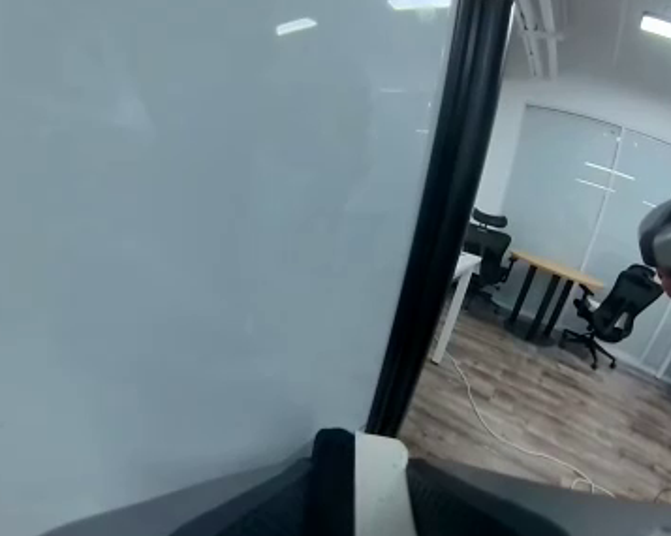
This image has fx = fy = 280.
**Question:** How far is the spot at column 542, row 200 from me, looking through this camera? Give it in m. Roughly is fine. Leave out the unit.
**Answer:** 2.6

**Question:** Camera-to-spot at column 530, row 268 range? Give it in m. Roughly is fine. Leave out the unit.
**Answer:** 2.5

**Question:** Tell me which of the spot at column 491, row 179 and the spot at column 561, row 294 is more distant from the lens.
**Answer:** spot at column 491, row 179

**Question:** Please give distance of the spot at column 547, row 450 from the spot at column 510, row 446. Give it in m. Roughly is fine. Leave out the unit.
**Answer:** 0.3

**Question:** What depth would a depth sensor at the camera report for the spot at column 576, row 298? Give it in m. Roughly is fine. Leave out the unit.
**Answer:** 2.4

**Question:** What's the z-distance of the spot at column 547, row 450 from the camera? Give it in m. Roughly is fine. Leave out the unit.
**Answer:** 1.1

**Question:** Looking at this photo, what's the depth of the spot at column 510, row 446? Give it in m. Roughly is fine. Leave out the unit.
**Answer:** 1.2

